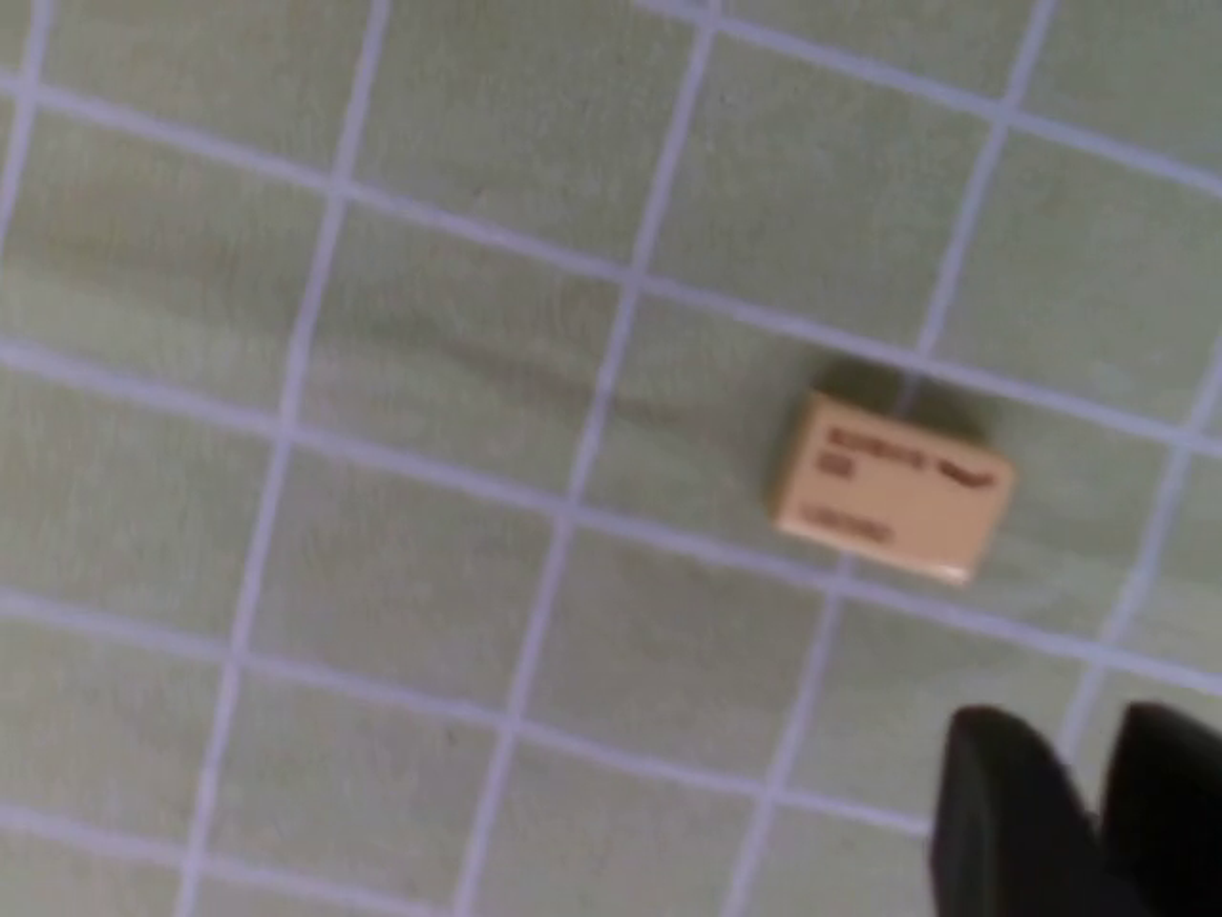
What size is the eraser located at (890, 484) along its longest edge? I need it in millimeters. Number only. 36
Please report the distance between the lens and the eraser located at (890, 484). I need it in millimeters. Number only. 187
Quick check: width of the eraser located at (890, 484)? I need it in millimeters. Number only. 23
